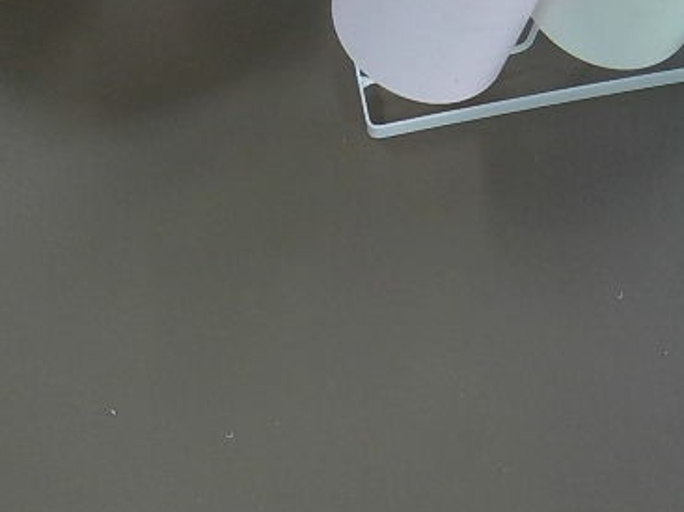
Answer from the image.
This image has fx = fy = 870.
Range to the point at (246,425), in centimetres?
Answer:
40.7 centimetres
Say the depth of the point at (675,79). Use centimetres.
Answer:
42.9 centimetres
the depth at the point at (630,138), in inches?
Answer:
16.8 inches
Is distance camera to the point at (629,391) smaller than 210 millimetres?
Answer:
nope
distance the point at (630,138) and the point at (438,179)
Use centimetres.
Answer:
9.6 centimetres
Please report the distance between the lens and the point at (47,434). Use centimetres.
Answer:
41.1 centimetres
